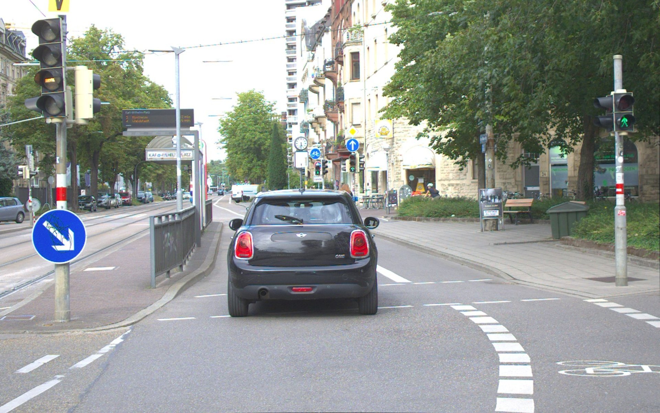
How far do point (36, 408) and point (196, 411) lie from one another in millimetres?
1159

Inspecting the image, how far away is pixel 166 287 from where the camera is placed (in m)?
16.7

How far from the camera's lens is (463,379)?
29.5 ft

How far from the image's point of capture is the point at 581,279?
62.1ft

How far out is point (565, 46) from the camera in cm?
2483

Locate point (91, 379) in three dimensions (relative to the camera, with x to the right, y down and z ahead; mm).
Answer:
(-1881, 1399, 9373)

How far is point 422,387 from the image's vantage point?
8728 millimetres

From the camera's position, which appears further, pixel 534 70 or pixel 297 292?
pixel 534 70

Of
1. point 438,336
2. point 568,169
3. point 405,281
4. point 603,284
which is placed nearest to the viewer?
point 438,336

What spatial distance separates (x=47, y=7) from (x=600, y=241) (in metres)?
14.1

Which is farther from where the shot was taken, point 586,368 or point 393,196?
point 393,196

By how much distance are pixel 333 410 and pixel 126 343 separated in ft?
13.2

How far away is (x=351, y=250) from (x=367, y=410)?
15.5ft

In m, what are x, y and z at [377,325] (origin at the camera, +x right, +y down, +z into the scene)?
(0.54, 1.30, 12.59)

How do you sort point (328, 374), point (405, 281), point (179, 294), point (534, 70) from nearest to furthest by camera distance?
point (328, 374) < point (179, 294) < point (405, 281) < point (534, 70)

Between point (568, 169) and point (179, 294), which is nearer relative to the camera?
point (179, 294)

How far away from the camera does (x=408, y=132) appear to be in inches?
2602

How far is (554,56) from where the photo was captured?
28.3 metres

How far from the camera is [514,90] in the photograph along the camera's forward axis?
1000 inches

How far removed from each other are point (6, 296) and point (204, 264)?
454cm

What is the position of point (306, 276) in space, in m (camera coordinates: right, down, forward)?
(-0.23, 0.78, 12.41)

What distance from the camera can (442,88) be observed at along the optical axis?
4208 centimetres

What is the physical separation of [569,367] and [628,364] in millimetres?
524
